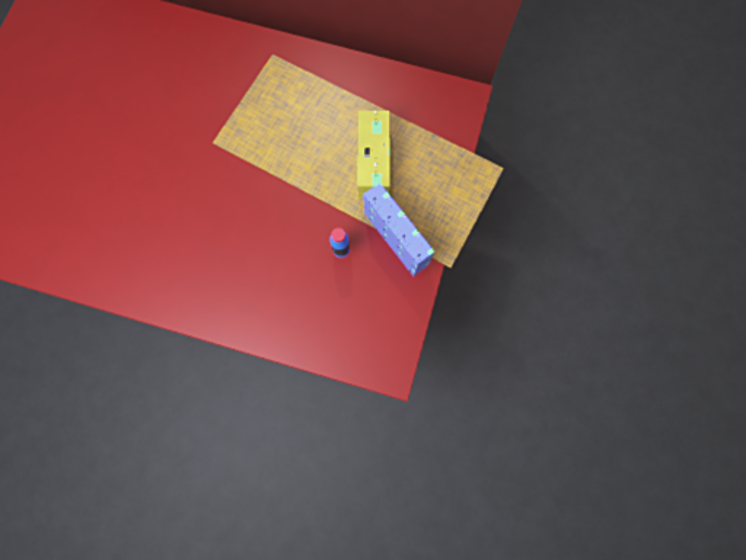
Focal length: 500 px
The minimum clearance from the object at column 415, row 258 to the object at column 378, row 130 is 1.1 cm.
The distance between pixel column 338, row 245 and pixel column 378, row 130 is 30.8 cm.
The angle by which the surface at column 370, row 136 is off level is 0°.
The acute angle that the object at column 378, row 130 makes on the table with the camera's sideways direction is 90°.
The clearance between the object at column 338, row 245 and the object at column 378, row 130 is 11.7 cm.
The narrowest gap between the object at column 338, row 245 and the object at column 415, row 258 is 8.0 cm.
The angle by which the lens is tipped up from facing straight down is 13°.
